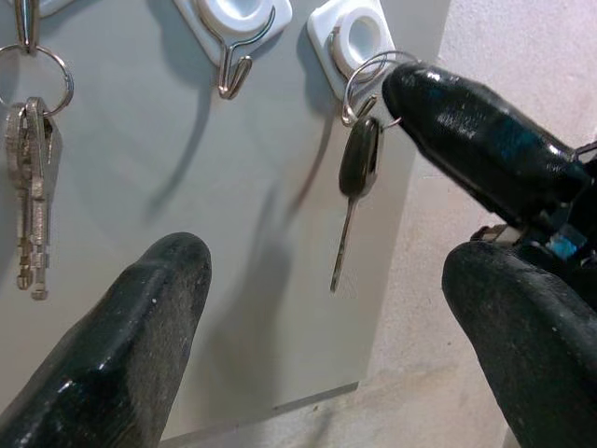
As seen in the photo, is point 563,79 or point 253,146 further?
point 563,79

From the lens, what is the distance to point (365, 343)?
248 millimetres

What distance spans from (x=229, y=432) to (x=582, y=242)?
0.187 meters

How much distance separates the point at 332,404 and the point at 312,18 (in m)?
0.225

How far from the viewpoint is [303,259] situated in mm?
199

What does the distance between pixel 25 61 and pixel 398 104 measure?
4.84 inches

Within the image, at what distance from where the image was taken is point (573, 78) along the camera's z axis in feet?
1.049

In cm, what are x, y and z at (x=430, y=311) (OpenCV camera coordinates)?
(9.6, 6.7, 28.5)

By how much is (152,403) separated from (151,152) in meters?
0.101

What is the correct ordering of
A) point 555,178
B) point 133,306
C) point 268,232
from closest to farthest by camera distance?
1. point 133,306
2. point 555,178
3. point 268,232

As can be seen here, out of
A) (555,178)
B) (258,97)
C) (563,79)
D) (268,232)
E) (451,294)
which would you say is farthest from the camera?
(563,79)

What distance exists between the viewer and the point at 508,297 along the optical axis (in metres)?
0.076

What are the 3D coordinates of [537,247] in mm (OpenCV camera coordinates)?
(77, 8, 124)

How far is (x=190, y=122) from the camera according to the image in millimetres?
148

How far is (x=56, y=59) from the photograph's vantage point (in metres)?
0.118

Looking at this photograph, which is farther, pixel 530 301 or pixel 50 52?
pixel 50 52

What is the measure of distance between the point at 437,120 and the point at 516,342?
0.084 metres

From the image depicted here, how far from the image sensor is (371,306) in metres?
0.241

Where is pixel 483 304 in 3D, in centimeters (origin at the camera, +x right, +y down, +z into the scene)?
(4.0, 1.8, 8.4)

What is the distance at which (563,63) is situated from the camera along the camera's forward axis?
30.5 centimetres

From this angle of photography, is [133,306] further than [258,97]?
No

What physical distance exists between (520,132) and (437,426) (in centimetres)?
30.6

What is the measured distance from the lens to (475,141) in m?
0.129
